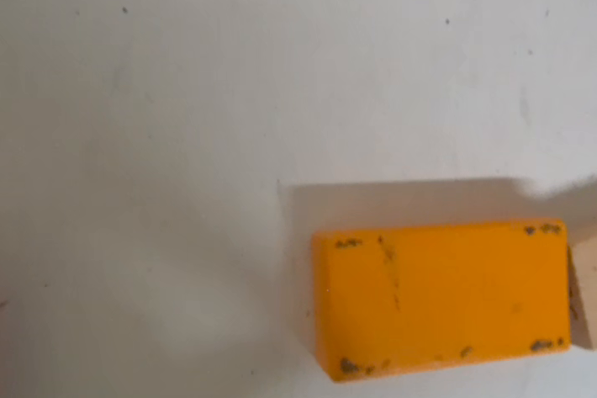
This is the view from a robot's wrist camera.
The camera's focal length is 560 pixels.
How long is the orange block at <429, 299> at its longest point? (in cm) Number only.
5.8

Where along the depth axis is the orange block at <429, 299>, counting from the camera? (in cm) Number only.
12.0

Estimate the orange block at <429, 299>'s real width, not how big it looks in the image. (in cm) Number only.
2.8

